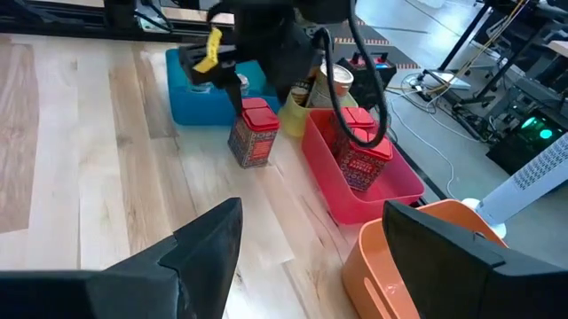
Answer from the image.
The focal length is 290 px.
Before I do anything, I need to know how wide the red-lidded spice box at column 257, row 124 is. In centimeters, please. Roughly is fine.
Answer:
6 cm
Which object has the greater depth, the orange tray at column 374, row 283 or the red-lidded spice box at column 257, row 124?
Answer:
the red-lidded spice box
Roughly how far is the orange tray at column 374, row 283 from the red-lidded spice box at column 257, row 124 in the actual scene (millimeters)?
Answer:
229 mm
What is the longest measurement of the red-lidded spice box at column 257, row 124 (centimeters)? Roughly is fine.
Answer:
10 cm
